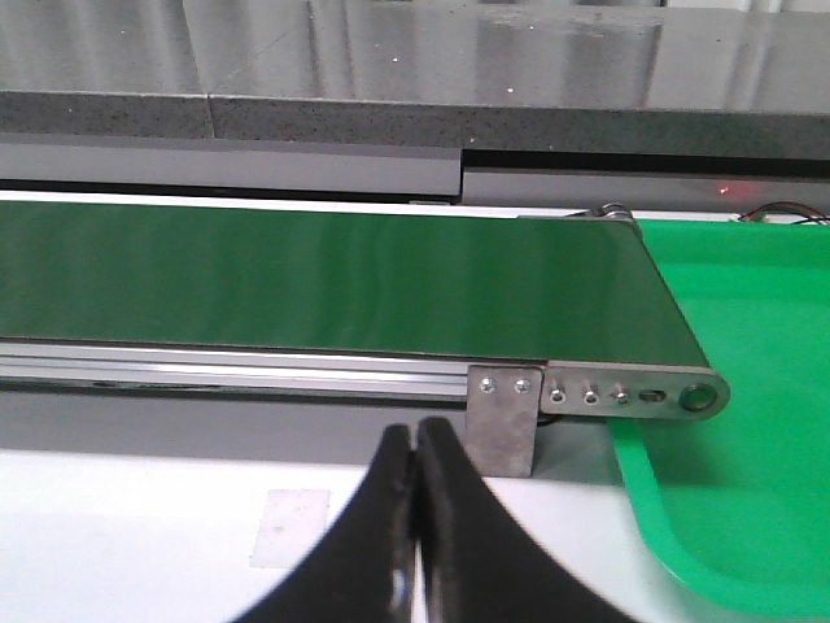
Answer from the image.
Prompt: Does the end effector need a leftward or rightward shift to align with the green tray near 730,492? Format: JSON
Response: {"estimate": "right"}

Prompt: What is the remaining forward travel for the fingers to reach the green tray near 730,492? I need it in mm. Format: JSON
Response: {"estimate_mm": 162}

